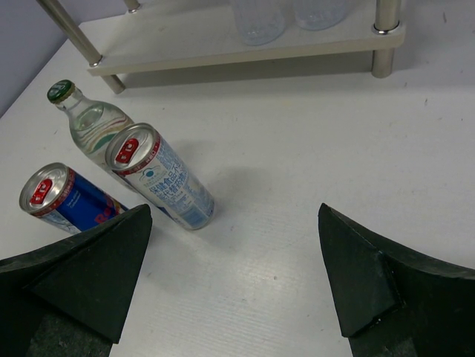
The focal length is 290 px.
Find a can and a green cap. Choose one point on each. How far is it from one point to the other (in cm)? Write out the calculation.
Can: at (139, 155), depth ≈ 24.5 cm
Green cap: at (61, 89), depth ≈ 27.2 cm
Offset in the image plane ≈ 10.5 cm
Depth offset = 27.2 - 24.5 = 2.7 cm
Total distance = sqrt(offset in the image plane^2 + depth offset^2) = sqrt(10.5^2 + 2.7^2) = 10.8 cm
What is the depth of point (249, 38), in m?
0.389
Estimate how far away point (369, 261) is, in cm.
8.7
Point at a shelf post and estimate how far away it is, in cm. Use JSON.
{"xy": [116, 87], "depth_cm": 54.8}
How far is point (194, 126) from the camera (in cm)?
44.1
